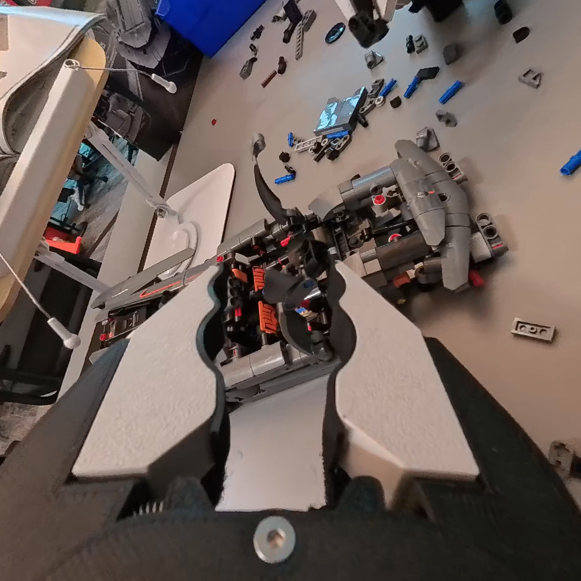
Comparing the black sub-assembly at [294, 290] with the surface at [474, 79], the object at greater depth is the surface at [474, 79].
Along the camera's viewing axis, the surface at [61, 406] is 0.071 metres out.
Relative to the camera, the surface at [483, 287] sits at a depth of 0.191 metres.
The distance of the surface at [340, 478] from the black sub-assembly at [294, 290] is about 0.125 metres.
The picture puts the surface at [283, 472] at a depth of 0.225 metres.
